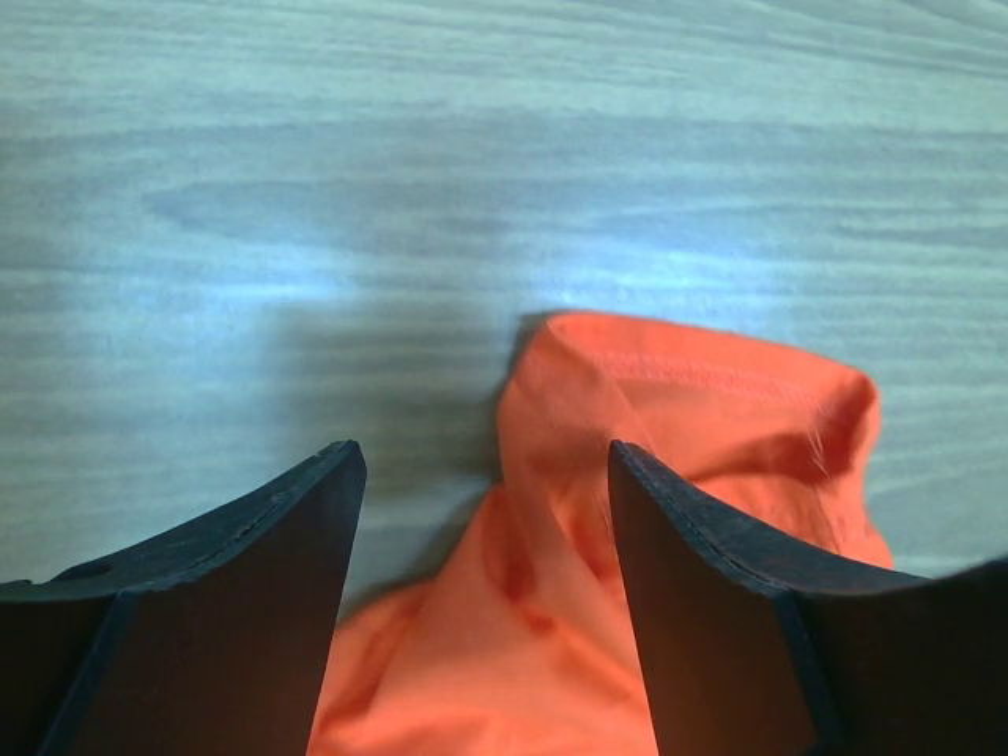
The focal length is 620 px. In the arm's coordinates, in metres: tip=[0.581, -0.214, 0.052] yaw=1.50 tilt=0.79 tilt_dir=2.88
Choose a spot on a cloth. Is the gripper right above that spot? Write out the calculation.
Cloth: pixel (506, 654)
Spot straight below the gripper: (471, 435)
Error right in the picture ≈ 0.008 m
Error up in the picture ≈ -0.061 m
Picture right, in the arm's axes = (cos(yaw), sin(yaw)) = (cos(1.50), sin(1.50)) = (0.071, 0.997)
Picture up, in the arm's axes = (-sin(yaw), cos(yaw)) = (-0.997, 0.071)
Move = error right × picture right + error up × picture up = 0.008 × (0.071, 0.997) + (-0.061) × (-0.997, 0.071) = (0.061, 0.004) m
Goal = tip + move = (0.581, -0.214) + (0.061, 0.004) = (0.642, -0.210) m
Length of the move = √(0.061² + 0.004²) = 0.061 m
Lined up (within 0.02 m)? 0.061 ≥ 0.02, so no
